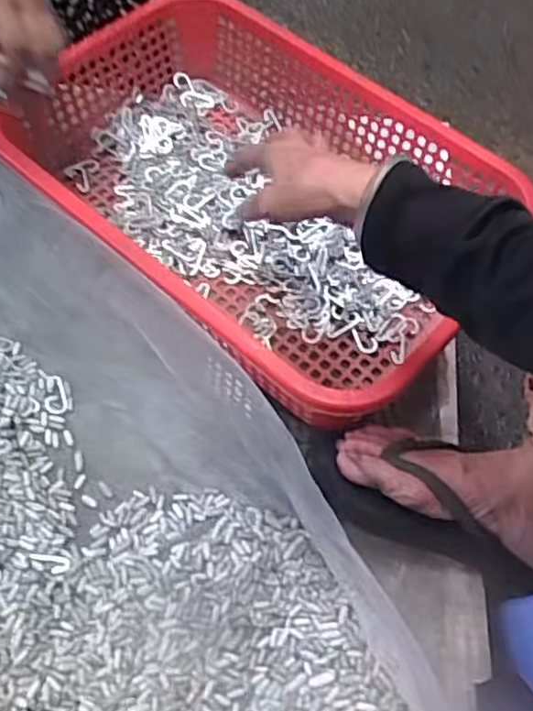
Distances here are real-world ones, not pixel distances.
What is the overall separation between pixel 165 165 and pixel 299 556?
1.414 feet

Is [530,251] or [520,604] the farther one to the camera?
[520,604]

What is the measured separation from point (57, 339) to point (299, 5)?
809mm

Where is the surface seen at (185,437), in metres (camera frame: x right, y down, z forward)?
(-0.068, 0.069, 0.565)

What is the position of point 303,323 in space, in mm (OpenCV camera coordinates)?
(35, -30, 632)

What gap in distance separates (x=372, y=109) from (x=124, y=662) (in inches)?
21.21

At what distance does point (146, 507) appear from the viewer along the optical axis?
1.774 ft

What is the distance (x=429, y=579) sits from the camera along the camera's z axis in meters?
0.528

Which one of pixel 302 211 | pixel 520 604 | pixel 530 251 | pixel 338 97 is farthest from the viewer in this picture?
pixel 338 97

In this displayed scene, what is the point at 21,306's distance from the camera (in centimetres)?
60.9

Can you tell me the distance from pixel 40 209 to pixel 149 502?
0.863 ft

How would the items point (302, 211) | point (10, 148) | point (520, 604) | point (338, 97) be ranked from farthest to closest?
point (338, 97) → point (10, 148) → point (520, 604) → point (302, 211)

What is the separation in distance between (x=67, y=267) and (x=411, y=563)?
1.241 ft

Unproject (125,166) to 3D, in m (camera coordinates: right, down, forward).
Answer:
(-0.150, -0.201, 0.717)

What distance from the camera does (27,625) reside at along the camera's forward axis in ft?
1.569

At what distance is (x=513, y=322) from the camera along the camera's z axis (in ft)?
1.164

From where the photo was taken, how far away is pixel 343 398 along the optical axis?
1.605 feet

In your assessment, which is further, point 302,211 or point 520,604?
point 520,604

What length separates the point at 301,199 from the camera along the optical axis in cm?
44.1

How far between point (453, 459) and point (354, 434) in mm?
78

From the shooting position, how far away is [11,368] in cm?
59.2

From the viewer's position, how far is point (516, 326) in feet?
1.160

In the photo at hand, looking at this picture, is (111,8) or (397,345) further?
(111,8)
